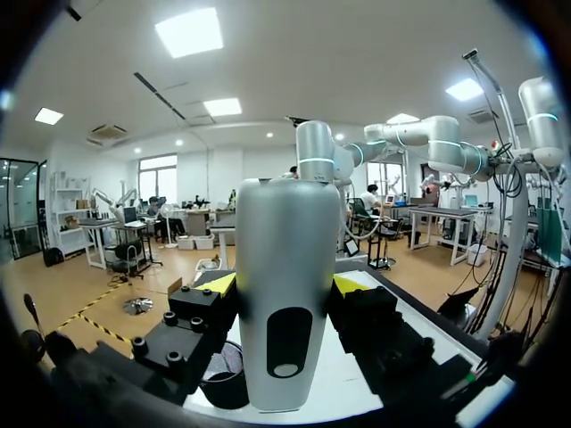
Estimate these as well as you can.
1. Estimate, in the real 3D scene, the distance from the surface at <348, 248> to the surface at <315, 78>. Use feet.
Around 8 ft.
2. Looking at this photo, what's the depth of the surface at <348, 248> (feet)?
Around 7 ft.
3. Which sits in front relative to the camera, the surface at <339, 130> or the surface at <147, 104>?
The surface at <147, 104>.
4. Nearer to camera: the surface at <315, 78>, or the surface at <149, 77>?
The surface at <149, 77>.
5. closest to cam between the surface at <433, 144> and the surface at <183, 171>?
The surface at <433, 144>.
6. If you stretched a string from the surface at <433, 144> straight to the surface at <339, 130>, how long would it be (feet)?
Around 13 ft.
